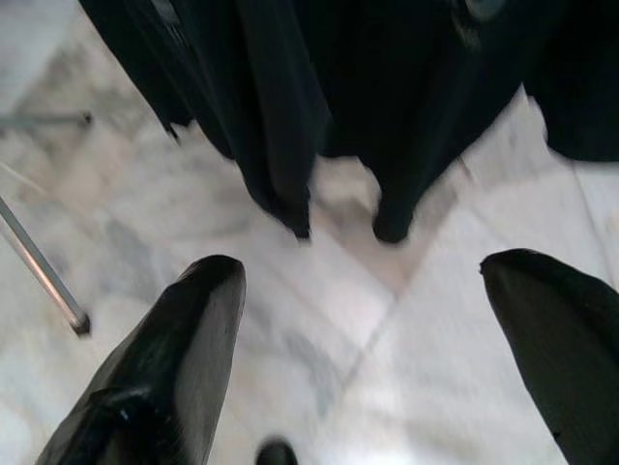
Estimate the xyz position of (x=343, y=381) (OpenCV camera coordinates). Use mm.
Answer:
(60, 264, 666)

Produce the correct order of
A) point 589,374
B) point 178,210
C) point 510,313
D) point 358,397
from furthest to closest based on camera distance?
point 178,210 > point 358,397 > point 510,313 > point 589,374

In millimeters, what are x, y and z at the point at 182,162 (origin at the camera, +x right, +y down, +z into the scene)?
(-271, -138, 838)

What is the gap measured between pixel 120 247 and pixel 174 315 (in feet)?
2.630

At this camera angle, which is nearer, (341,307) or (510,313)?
(510,313)

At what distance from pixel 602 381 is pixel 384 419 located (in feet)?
2.150

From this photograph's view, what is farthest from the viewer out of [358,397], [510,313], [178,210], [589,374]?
[178,210]

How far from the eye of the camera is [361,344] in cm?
68.4

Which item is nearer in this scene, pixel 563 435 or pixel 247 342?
pixel 563 435

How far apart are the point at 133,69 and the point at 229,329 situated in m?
0.387

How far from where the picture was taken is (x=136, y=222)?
2.628 feet

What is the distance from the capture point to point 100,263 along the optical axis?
2.538 ft

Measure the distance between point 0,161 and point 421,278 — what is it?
36.38 inches

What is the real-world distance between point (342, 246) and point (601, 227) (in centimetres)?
48.9

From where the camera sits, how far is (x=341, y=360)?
67.7 centimetres

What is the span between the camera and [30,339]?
2.368 ft

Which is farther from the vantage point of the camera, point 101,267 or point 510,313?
point 101,267

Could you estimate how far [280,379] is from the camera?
673mm

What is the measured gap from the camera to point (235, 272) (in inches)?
3.67

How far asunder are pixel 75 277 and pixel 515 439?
0.839m

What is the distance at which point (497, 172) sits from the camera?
775 mm

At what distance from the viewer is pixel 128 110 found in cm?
87.6

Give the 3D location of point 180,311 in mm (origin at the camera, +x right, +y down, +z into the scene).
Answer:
(-22, 15, 68)
